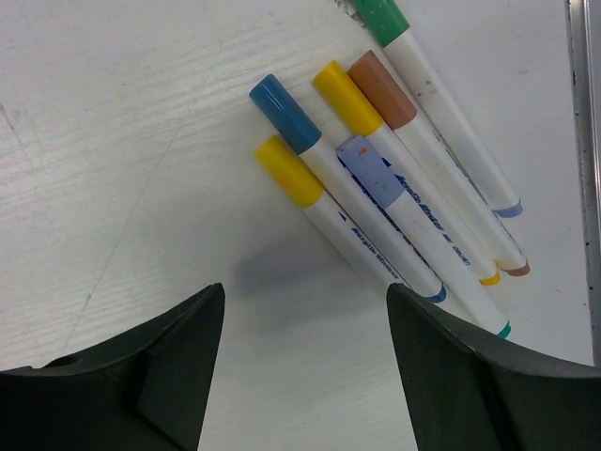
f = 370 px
The longest side of the brown-orange cap near [380, 89] is approximately 3 centimeters.
The estimated depth of the yellow cap near [346, 97] from the camera is 14 centimeters.
The photo places the fitted green cap near [380, 17] at a depth of 14 centimeters.
The real-world length of the blue cap near [284, 113] comes to approximately 3 centimeters.
